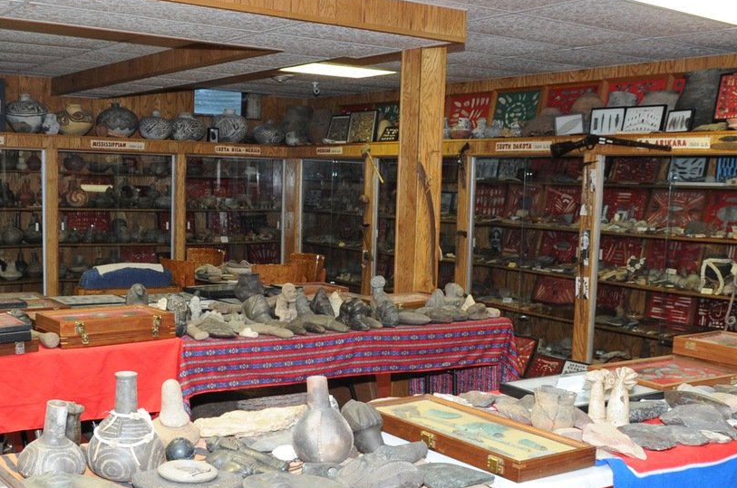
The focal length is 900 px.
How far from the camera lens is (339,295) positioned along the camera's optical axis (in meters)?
5.40

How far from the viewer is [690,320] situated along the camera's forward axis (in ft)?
21.6

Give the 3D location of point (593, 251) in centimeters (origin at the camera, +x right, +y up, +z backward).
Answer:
(169, -6, -689)

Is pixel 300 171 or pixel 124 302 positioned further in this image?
pixel 300 171

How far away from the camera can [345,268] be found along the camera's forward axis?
9.37 meters

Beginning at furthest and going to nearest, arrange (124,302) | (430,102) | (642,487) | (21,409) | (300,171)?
(300,171)
(430,102)
(124,302)
(21,409)
(642,487)

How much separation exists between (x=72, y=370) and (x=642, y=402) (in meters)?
2.43

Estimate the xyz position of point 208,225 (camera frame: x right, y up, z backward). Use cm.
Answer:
(-164, 18, -915)

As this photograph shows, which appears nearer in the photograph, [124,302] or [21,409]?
[21,409]

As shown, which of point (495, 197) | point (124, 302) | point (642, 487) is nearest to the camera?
point (642, 487)

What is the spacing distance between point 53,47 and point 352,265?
389cm

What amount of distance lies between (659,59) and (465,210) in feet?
6.58

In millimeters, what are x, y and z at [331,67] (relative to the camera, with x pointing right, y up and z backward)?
(-306, 1411, -7326)

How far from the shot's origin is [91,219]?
8.39m

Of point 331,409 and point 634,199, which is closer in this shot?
point 331,409

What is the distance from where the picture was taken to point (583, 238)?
22.6 feet

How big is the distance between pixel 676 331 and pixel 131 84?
4879mm

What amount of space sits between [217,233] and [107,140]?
1.57 metres

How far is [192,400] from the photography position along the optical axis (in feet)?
15.8

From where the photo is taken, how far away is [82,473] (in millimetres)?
2207

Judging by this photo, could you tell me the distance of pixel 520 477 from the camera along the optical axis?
2.42 metres

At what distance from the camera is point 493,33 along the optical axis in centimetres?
593

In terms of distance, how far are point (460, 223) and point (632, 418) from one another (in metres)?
5.00
